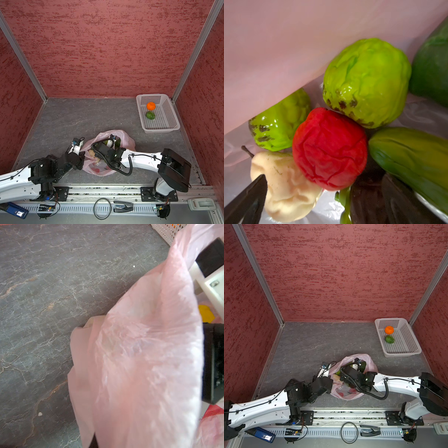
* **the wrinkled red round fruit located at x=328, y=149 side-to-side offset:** 0.5 cm right
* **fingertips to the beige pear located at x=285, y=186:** 3.6 cm left, 3.4 cm down, 1.8 cm forward
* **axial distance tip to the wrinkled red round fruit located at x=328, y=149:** 1.4 cm
